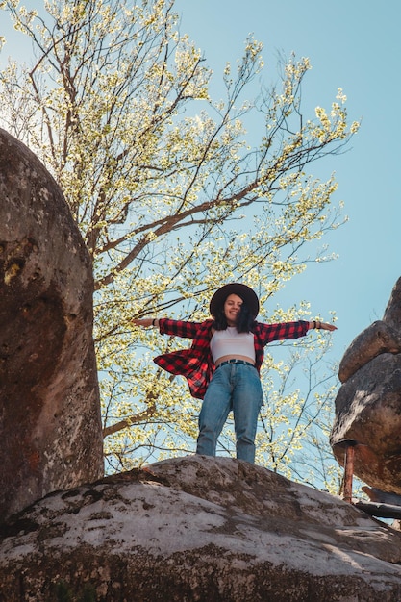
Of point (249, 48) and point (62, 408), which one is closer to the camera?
point (62, 408)

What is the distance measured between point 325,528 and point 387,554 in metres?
0.45

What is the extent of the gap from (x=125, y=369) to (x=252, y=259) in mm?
4004

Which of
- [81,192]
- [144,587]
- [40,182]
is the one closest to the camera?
[144,587]

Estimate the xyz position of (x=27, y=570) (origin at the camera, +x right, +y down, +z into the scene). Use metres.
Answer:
(-0.93, 1.44, 3.67)

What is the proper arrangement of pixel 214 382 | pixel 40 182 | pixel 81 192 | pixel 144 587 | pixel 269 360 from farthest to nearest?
pixel 269 360 > pixel 81 192 > pixel 214 382 > pixel 40 182 > pixel 144 587

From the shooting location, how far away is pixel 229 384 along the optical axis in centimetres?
680

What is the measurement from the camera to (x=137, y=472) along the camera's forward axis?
4750 mm

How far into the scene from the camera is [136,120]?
15.6m

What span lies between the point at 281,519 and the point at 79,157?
36.5ft

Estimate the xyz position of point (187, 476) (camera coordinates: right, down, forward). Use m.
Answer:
(-0.10, 1.27, 4.95)

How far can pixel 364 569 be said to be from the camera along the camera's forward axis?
3.85m

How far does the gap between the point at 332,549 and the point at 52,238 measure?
8.67 feet

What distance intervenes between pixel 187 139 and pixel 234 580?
46.4 ft

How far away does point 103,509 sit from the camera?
4121mm

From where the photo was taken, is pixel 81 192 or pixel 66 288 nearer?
pixel 66 288

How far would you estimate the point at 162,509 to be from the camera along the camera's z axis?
164 inches

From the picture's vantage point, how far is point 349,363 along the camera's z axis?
10633mm

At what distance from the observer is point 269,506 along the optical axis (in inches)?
199

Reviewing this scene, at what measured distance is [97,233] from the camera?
14805 millimetres

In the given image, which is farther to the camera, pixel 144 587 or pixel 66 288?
pixel 66 288

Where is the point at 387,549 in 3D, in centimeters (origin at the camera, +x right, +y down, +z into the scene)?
(131, 174, 481)

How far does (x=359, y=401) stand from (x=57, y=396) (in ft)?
19.8
